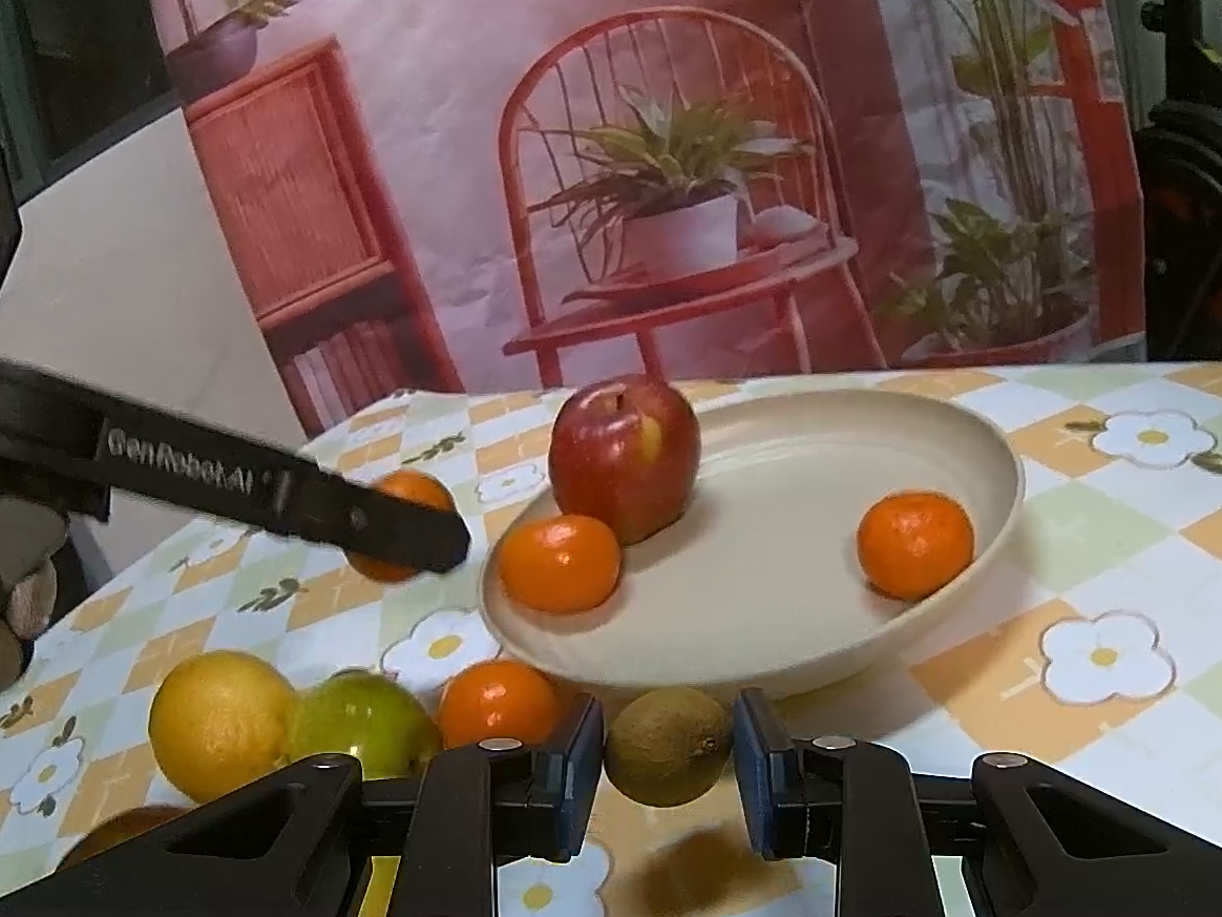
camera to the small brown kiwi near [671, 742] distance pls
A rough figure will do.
The small brown kiwi near [671, 742] sits about 13 cm away.

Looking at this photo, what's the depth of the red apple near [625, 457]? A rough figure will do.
About 29 cm.

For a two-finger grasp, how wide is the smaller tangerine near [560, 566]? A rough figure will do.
Around 4 cm, I'd say.

